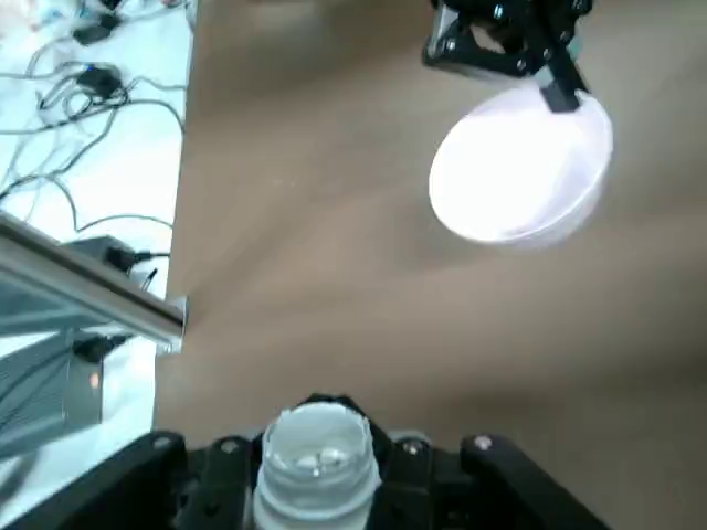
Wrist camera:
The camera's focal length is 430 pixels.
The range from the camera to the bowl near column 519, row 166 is 34.3 centimeters.
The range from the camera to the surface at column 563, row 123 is 32.3 centimeters.
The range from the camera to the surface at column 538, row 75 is 29.5 centimeters.
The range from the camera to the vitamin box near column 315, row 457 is 10.8 centimeters.
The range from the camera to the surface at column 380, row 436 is 11.7 centimeters.
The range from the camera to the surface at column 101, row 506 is 8.4 centimeters.
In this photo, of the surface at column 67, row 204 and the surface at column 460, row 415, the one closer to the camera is the surface at column 460, row 415.
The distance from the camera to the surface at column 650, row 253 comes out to 43.2 centimeters.
